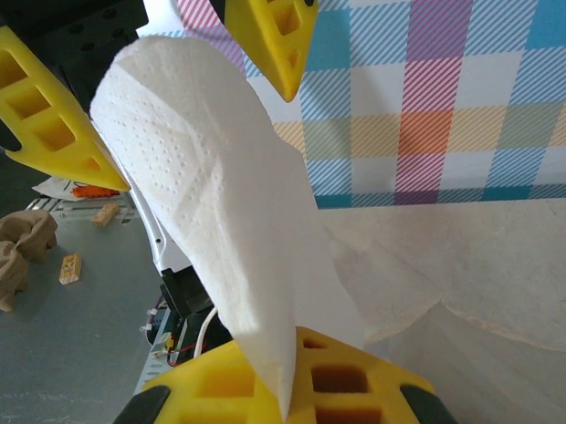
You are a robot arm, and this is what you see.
(1) Along the viewing direction, how far away is the white paper napkin at (219, 231)?
Solution: 2.4 inches
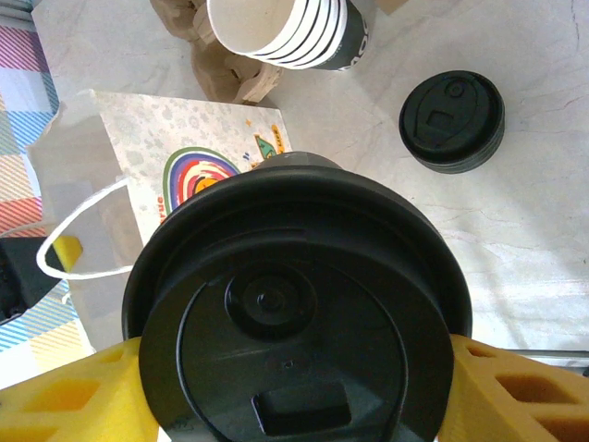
(2) Along the viewing direction, how far away is the takeout coffee at (294, 305)?
Solution: 3.1 inches
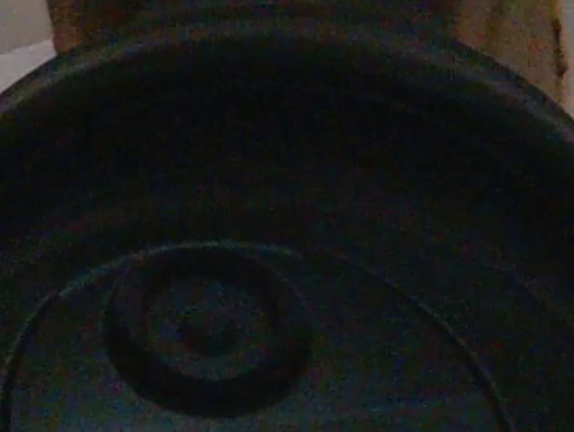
(3) Along the viewing direction, how far away is the takeout coffee at (283, 235)?
Solution: 2.7 inches
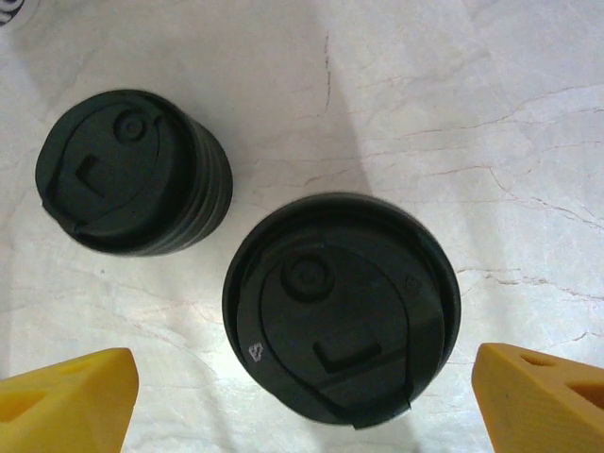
(4) Along the viewing direction, how far away is the table at (491, 113)?
Solution: 8.6 inches
